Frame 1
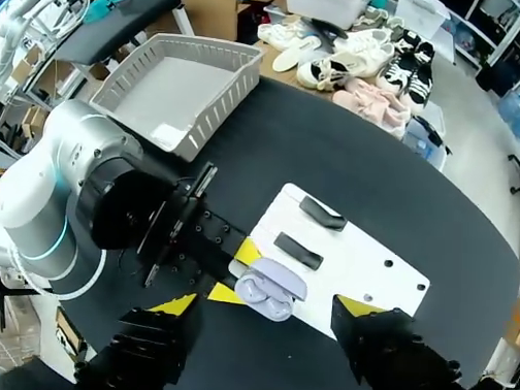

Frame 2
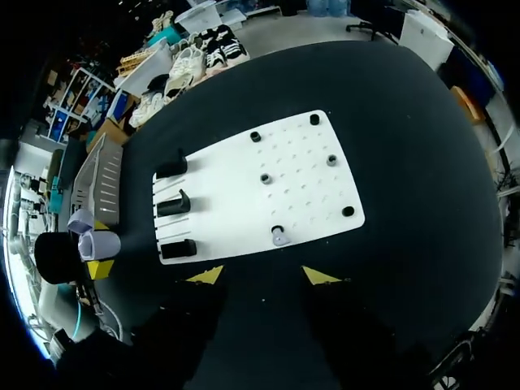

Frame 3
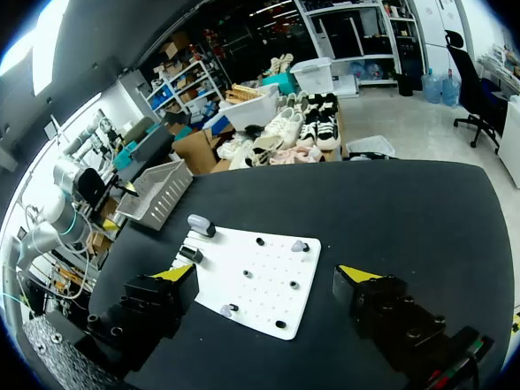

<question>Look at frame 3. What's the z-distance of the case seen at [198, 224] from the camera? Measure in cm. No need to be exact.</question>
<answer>35 cm</answer>
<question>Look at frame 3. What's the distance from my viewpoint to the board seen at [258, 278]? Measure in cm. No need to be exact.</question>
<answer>27 cm</answer>
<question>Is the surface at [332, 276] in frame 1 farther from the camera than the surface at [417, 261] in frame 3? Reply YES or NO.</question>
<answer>YES</answer>
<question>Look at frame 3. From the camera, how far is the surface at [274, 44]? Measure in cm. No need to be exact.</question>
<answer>261 cm</answer>
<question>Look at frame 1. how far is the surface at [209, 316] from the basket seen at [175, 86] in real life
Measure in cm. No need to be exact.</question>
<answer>48 cm</answer>
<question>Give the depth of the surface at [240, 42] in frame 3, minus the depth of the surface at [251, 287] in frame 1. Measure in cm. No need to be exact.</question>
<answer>263 cm</answer>
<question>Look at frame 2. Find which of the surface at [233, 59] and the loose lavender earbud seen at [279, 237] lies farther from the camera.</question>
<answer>The surface at [233, 59]</answer>
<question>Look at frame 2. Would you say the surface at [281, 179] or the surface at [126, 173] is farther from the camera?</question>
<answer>The surface at [126, 173]</answer>
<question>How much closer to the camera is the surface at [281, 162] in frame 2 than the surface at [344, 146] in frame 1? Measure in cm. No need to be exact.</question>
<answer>14 cm</answer>
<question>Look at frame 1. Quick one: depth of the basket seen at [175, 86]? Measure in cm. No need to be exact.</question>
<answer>43 cm</answer>
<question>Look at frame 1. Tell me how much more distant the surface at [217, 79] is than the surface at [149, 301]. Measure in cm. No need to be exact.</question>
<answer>11 cm</answer>
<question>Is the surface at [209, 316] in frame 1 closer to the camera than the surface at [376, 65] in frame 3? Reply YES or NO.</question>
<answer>YES</answer>
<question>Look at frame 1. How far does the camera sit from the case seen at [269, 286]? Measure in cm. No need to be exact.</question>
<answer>15 cm</answer>
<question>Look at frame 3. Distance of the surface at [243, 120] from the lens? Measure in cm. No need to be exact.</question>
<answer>126 cm</answer>
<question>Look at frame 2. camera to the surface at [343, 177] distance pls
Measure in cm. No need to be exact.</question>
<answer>18 cm</answer>
